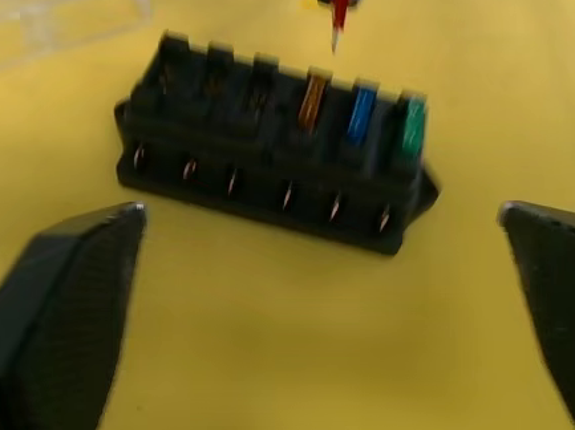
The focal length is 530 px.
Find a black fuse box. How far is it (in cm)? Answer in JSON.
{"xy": [258, 140], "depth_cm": 15.6}
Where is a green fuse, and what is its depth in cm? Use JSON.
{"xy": [414, 109], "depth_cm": 16.1}
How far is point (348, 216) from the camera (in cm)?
16.1
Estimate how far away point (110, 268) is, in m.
0.083
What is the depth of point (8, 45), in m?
0.196
